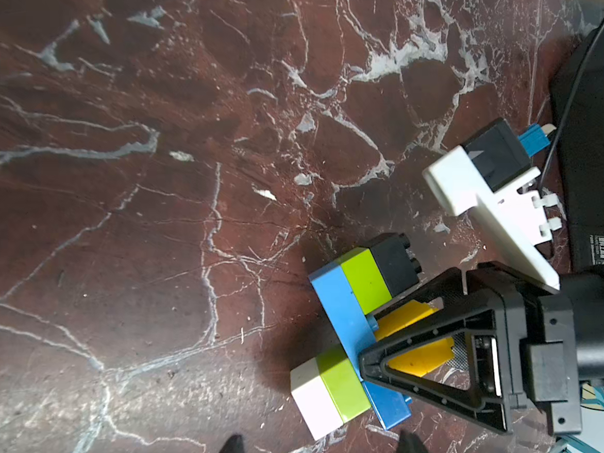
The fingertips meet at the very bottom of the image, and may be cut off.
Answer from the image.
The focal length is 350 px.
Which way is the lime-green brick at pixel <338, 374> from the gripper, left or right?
From what I can see, right.
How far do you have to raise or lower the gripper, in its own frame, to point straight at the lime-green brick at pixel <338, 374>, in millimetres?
The gripper should go 72 mm down.
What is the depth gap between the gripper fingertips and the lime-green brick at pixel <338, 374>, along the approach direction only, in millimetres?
Around 97 mm to go.
